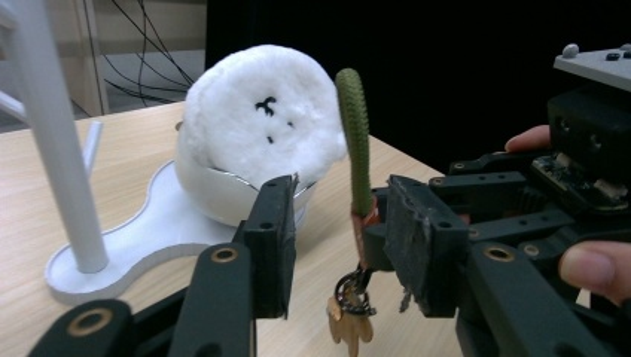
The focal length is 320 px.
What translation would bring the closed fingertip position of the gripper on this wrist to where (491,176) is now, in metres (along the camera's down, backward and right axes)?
(-0.009, -0.067, 0.089)

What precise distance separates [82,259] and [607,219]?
0.310 meters

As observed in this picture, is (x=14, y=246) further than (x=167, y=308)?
Yes

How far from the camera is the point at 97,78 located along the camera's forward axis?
1.448 metres

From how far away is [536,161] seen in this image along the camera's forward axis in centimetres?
17.4

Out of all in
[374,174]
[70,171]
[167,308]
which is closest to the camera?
[167,308]

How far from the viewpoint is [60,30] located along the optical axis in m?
1.271

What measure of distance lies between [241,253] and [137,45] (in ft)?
5.832

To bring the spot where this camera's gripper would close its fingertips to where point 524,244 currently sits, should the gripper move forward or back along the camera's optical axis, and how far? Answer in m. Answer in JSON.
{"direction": "forward", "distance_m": 0.022}

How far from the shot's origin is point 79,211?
0.682ft

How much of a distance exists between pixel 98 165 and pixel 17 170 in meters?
0.070

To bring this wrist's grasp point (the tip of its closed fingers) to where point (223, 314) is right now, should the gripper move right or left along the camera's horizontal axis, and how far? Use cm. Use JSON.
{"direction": "left", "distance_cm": 2.5}

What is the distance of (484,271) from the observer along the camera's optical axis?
0.063 metres

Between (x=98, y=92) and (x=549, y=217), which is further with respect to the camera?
(x=98, y=92)

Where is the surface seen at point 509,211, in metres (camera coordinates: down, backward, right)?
(0.019, -0.181, 0.110)

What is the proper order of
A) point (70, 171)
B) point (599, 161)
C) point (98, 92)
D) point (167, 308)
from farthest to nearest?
point (98, 92), point (70, 171), point (599, 161), point (167, 308)

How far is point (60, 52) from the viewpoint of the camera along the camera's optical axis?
1.309 metres

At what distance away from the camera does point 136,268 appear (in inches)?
9.98

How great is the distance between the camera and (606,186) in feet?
0.469

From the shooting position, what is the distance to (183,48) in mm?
1679

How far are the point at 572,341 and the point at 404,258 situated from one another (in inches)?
1.69

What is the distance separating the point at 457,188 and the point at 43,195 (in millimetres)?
361

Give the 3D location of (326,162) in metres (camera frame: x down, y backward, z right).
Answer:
(-0.015, -0.300, 0.010)

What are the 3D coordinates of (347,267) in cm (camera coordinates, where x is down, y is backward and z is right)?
(8.7, -31.8, 3.1)

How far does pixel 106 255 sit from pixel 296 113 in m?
0.191

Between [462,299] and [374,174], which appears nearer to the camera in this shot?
[462,299]

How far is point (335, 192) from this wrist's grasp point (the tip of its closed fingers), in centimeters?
30.2
